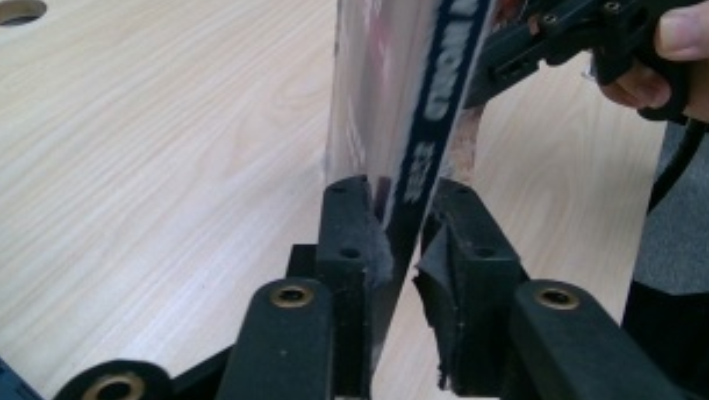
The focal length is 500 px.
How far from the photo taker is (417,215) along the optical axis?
0.268 feet

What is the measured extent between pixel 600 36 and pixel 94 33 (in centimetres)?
39.3

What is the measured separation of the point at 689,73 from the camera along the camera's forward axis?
0.249 meters

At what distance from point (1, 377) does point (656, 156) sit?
16.21 inches

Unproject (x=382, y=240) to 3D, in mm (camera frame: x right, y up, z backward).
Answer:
(5, -7, -85)

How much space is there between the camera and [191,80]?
387mm

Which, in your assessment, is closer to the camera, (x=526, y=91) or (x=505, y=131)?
(x=505, y=131)

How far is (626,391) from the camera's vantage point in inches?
2.17

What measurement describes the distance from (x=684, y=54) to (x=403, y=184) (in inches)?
7.10

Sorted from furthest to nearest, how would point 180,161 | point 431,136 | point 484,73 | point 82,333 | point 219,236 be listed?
point 180,161 → point 219,236 → point 82,333 → point 484,73 → point 431,136

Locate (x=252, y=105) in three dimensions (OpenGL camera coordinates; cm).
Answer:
(-7.6, 7.0, -37.2)

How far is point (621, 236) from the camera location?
0.318 m

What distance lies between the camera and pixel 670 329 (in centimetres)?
35.4

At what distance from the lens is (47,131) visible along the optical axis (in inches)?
13.25

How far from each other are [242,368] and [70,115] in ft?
1.160

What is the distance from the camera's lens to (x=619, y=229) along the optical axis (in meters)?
0.321

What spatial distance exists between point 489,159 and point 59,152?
289 millimetres

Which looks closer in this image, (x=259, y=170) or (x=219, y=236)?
(x=219, y=236)

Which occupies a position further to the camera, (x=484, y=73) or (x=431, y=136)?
(x=484, y=73)

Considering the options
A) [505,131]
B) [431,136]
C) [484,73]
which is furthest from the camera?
[505,131]

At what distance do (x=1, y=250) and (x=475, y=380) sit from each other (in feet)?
0.936

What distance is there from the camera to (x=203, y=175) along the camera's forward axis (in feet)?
1.056

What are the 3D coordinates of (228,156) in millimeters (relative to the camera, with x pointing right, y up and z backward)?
(-84, 29, -336)
